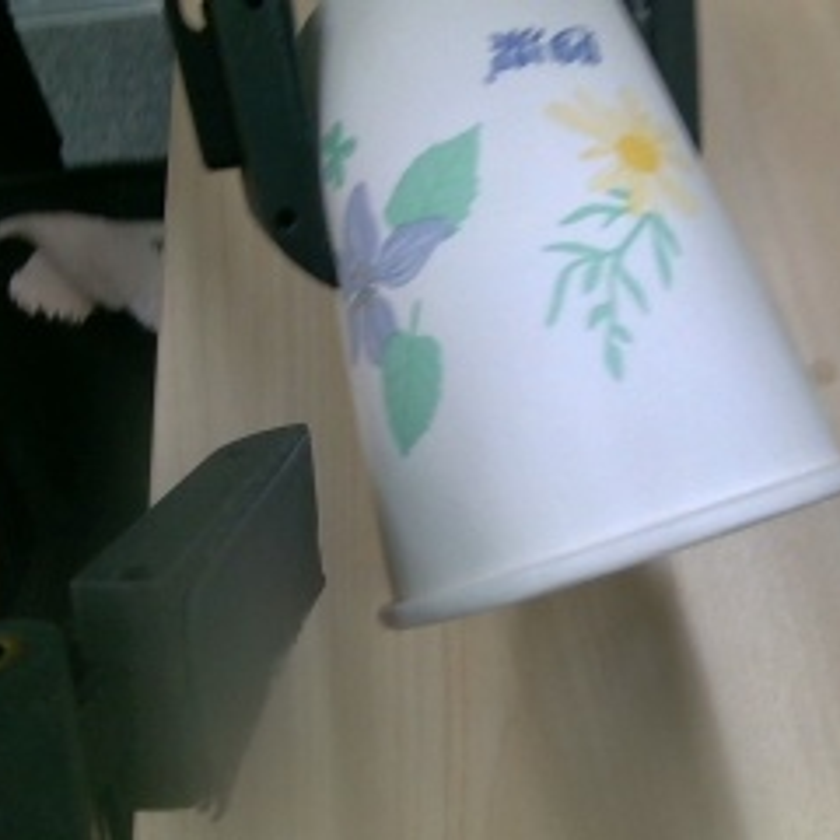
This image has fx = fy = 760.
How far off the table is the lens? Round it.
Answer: 16 centimetres
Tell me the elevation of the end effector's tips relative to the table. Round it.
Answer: 5 centimetres
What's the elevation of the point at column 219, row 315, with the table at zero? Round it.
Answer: 0 centimetres
